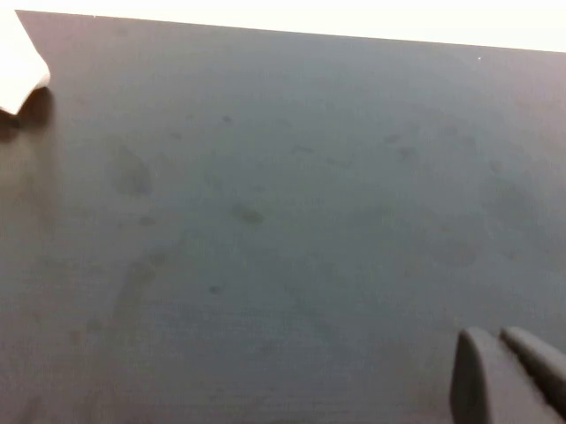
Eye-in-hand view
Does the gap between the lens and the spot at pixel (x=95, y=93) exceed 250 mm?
yep

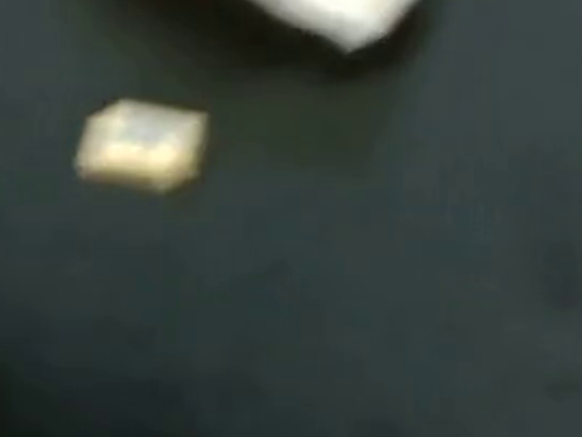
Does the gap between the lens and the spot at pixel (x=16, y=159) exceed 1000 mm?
nope

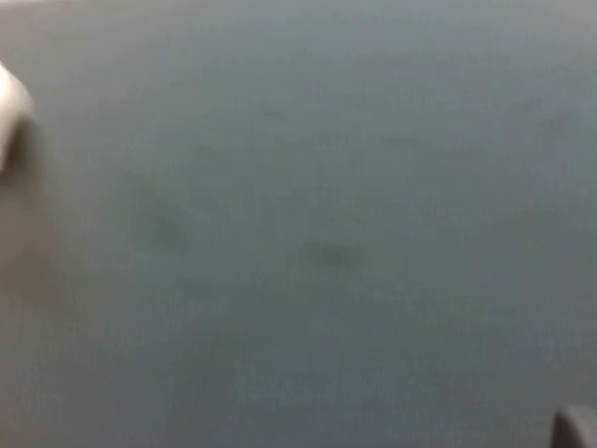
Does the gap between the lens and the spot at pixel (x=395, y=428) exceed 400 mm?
nope

